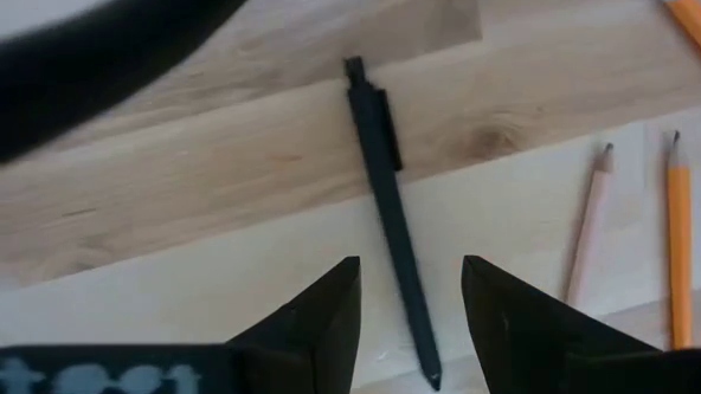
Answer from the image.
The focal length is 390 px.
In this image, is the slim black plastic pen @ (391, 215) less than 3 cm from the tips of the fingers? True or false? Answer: false
